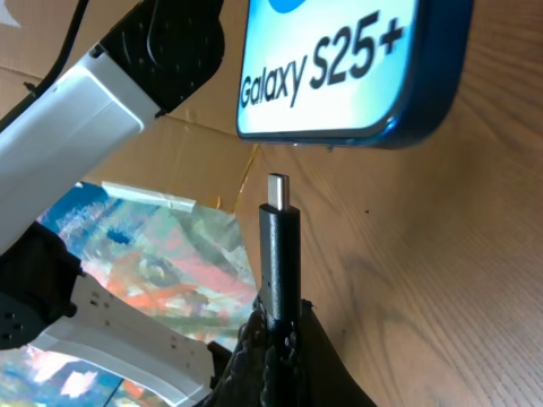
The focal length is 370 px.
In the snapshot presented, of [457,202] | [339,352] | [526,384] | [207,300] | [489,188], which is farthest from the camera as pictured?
[207,300]

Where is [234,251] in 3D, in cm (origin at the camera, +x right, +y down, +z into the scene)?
(-10.9, 14.2, 108.9)

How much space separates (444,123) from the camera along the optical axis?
1.261ft

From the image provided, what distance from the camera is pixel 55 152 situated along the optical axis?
236 mm

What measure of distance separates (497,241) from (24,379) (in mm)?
1273

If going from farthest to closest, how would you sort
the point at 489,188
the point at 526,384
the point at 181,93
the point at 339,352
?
the point at 339,352 → the point at 489,188 → the point at 526,384 → the point at 181,93

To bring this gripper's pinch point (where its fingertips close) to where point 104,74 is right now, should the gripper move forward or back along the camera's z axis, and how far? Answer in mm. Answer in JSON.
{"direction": "forward", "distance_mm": 120}

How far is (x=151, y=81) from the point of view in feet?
0.72

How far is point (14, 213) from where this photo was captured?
0.25 m

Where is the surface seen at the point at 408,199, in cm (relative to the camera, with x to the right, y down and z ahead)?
(15.3, -0.5, 40.9)

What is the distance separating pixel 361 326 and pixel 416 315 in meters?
0.09

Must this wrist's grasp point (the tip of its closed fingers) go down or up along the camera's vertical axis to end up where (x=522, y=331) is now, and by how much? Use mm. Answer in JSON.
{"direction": "down", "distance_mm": 62}

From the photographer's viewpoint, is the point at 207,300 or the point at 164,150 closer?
the point at 164,150

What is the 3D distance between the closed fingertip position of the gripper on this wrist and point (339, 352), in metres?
0.40

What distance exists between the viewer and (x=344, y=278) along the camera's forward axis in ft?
1.59

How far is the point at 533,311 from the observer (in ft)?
0.88

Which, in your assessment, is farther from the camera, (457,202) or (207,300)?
(207,300)

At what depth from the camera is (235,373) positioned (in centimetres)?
6.5

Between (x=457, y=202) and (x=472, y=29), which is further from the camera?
(x=472, y=29)

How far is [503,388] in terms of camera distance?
0.904 ft

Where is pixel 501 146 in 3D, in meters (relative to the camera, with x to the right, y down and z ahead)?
(0.202, -0.050, 0.320)

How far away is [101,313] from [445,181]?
14.38 inches

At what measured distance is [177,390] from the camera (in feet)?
1.31

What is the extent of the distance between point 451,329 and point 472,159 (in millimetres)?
157

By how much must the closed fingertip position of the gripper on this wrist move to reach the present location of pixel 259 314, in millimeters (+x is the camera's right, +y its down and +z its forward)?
(-3, -7, -6)

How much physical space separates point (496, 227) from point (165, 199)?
2.588ft

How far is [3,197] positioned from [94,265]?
829mm
